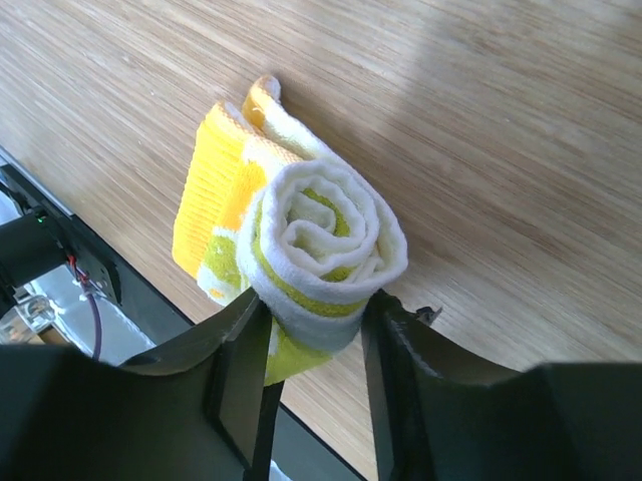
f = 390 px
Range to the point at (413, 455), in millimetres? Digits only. 75
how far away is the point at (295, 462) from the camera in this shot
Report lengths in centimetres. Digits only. 33.9
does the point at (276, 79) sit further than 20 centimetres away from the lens No.
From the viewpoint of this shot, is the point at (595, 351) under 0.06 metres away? No.
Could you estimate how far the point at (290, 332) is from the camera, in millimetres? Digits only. 129
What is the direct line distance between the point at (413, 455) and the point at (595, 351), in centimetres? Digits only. 7.8
